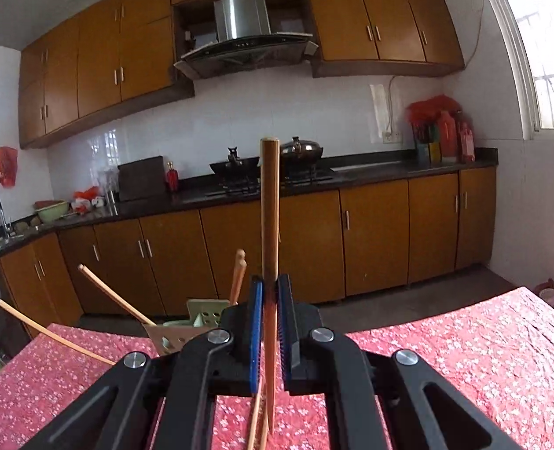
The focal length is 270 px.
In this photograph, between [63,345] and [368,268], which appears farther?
[368,268]

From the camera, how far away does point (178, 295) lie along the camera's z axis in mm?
1526

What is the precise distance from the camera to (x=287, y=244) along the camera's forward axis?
1442 millimetres

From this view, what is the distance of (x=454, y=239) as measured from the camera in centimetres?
144.0

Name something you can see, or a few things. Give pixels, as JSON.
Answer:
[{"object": "holder", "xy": [191, 325]}]

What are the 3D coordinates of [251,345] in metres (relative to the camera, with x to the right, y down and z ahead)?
(-0.007, 0.034, 0.070)

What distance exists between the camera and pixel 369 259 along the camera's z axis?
1472 millimetres

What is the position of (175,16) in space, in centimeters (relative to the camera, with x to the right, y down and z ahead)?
(-65.6, -135.4, 129.1)

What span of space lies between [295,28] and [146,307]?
2.204 meters

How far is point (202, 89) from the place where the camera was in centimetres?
173.1

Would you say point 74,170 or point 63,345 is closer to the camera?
point 63,345

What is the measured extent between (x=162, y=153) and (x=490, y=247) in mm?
2478

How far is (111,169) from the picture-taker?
5.858 ft

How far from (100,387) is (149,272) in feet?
5.333

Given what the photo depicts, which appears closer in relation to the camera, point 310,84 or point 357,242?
point 357,242

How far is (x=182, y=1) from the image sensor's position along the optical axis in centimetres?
123.1

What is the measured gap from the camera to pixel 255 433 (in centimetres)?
27.4

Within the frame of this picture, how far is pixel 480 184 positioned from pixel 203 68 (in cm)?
191.9
